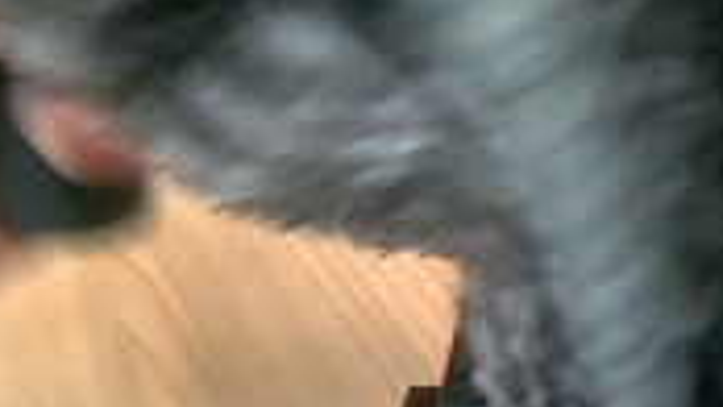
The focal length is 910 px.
- Checking: how far is the surface at (629, 367) from my camera right now, in cm? Just the number.
= 6.0
- How far back from the lens is the surface at (313, 371), in cm? Just the number.
= 21.8
- How far does the surface at (164, 263) lie from the point of view of this shot, in cm? Just the number.
= 26.1
